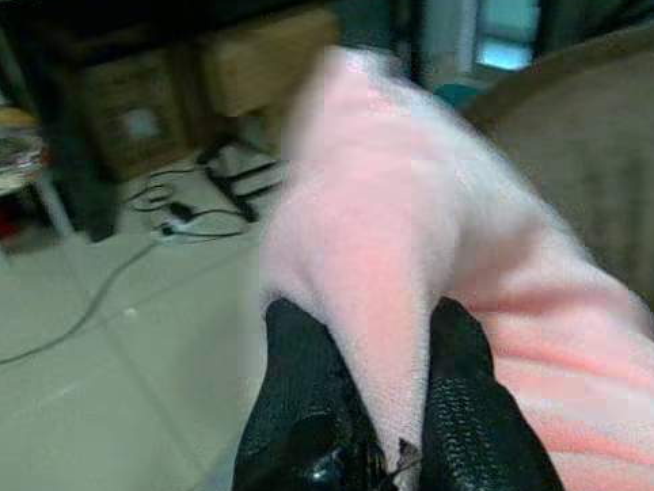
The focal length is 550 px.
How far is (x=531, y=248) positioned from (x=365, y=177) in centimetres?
6.1

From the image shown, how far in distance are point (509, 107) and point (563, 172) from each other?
0.291 ft

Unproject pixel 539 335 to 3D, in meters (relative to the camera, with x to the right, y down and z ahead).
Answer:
(0.047, 0.020, 0.121)

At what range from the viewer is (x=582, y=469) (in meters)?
0.095

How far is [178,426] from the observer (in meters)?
1.073

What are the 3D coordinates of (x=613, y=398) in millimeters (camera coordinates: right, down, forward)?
(58, 31, 110)

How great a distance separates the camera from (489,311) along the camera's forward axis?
12.2 centimetres

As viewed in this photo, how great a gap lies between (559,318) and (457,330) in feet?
0.225

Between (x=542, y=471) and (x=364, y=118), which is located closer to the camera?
(x=542, y=471)

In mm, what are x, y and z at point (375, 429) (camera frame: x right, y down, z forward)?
(5, 21, 61)

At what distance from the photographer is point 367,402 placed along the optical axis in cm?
6.2

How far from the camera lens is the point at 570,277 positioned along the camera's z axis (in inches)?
5.30

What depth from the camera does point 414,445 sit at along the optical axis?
0.061m

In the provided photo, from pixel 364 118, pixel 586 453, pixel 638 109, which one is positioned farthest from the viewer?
pixel 638 109

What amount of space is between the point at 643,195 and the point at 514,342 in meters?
0.539

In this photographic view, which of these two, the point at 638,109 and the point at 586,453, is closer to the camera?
the point at 586,453

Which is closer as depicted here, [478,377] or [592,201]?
[478,377]

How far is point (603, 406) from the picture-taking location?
108 millimetres

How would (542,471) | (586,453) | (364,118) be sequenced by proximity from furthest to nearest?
(364,118)
(586,453)
(542,471)

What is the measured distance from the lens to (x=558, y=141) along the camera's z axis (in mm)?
566

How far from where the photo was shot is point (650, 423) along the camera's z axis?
106mm
